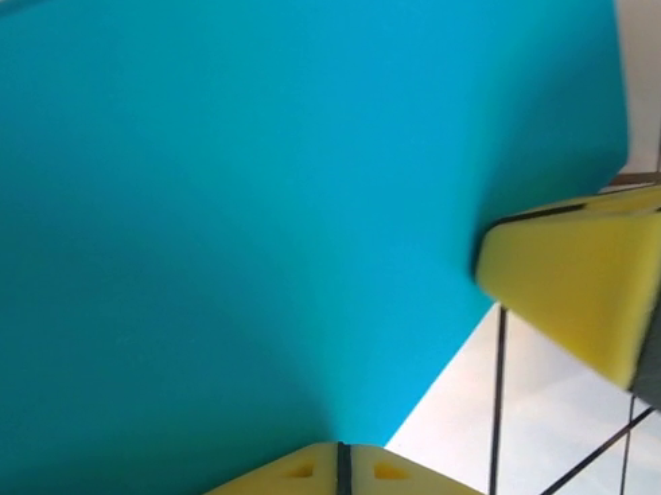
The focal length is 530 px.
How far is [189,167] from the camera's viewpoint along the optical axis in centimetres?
7.5

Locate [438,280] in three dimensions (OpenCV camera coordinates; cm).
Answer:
(2.4, 0.7, 11.7)

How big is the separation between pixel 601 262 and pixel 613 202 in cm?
2.4

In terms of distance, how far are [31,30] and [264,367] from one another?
56 millimetres

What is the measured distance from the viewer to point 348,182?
96 mm

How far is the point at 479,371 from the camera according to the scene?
0.134 metres

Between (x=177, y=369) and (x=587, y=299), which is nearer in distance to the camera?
(x=177, y=369)

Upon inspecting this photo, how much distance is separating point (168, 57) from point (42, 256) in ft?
0.100

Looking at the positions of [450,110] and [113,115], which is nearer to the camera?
[113,115]

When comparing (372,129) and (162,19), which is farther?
(372,129)

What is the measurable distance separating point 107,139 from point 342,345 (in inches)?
2.12

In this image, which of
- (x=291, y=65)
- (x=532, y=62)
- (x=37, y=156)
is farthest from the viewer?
(x=532, y=62)

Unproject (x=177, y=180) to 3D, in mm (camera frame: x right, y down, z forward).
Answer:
(-21, -9, 74)

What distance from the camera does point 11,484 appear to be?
66mm

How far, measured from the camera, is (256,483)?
0.244ft

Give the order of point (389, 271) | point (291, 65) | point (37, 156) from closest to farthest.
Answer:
1. point (37, 156)
2. point (291, 65)
3. point (389, 271)

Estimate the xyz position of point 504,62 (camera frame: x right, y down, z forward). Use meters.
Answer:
(0.040, -0.042, 0.123)

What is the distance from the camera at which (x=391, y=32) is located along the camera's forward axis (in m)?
0.099

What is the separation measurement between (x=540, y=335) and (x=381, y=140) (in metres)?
0.086

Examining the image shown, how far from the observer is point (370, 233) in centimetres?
10.1

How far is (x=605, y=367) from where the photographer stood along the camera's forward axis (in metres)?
0.101

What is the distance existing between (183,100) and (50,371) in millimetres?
40

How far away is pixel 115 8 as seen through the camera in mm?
68
